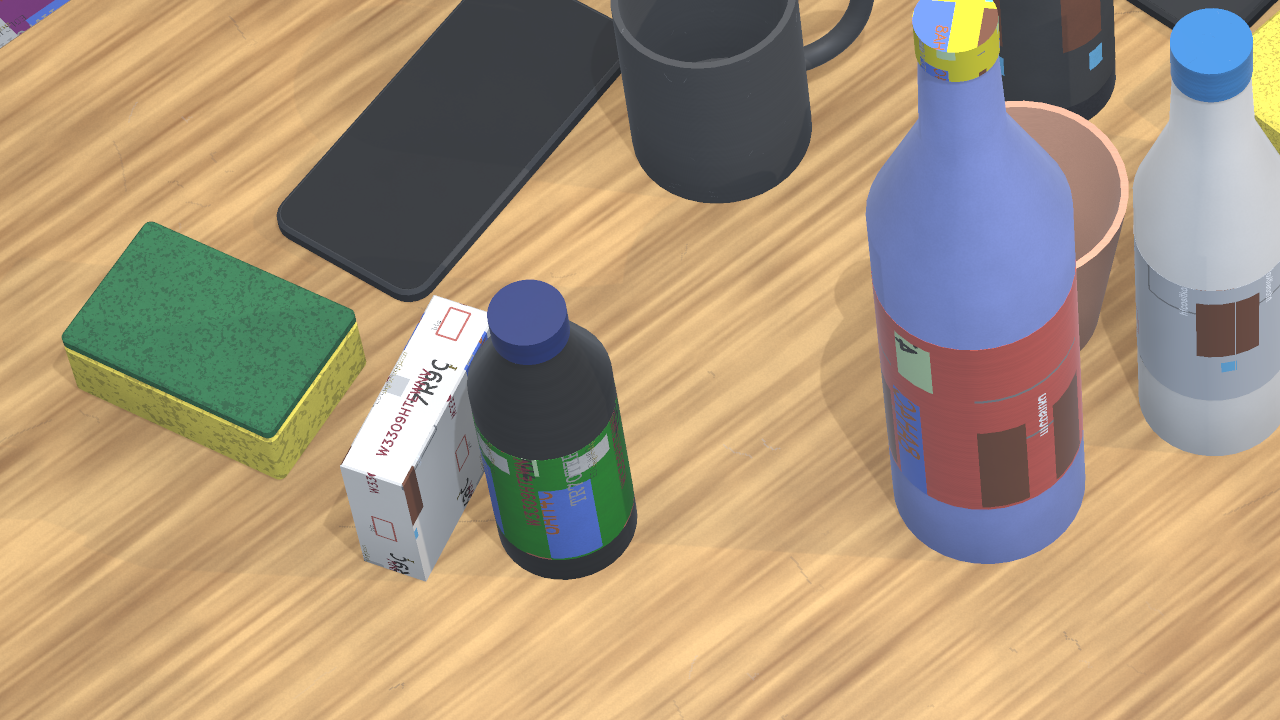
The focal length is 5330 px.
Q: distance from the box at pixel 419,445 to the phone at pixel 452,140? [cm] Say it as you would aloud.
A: twenty centimetres
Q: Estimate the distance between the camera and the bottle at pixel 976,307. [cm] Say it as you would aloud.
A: one hundred ninety-four centimetres
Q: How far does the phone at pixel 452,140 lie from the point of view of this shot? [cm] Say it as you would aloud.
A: two hundred twenty-two centimetres
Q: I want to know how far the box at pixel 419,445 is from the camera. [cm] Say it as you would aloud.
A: two hundred six centimetres
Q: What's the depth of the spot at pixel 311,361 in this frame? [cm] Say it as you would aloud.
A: two hundred thirteen centimetres
